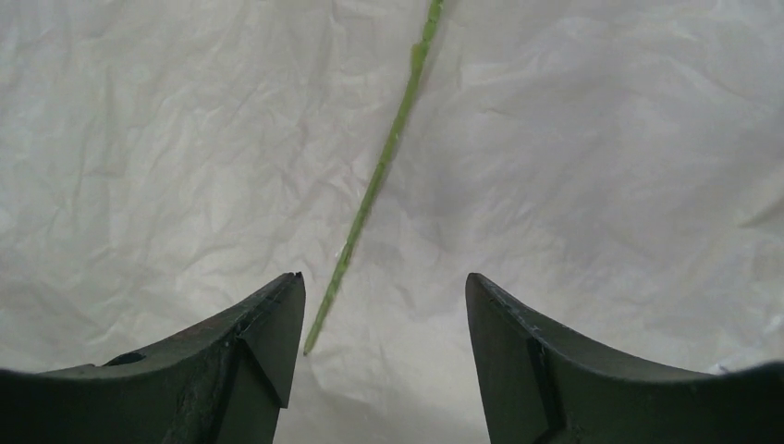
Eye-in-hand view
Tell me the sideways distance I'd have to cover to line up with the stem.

1.9 cm right

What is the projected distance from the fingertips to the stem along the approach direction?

12.3 cm

